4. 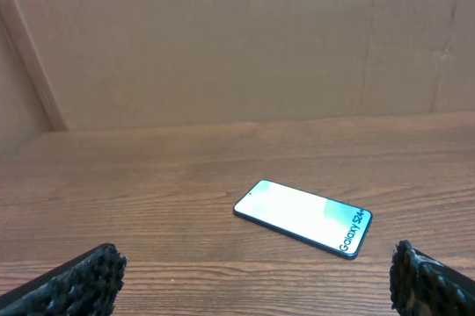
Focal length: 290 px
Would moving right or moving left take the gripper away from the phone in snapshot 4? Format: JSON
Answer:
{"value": "left"}
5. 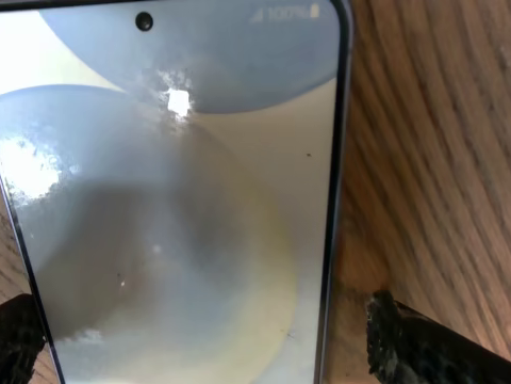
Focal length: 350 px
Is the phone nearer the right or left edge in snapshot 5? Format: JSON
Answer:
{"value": "left"}
